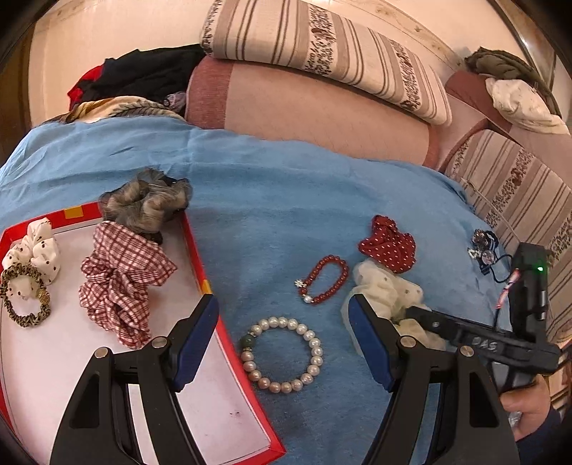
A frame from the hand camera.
pixel x=243, y=133-pixel x=147, y=281 closer to camera: Pixel x=147, y=281
pixel x=313, y=103-pixel x=393, y=333 closer to camera: Pixel x=393, y=333
pixel x=227, y=259-pixel x=215, y=187 closer to camera: Pixel x=227, y=259
pixel x=340, y=298 depth from viewpoint: 22.0 cm
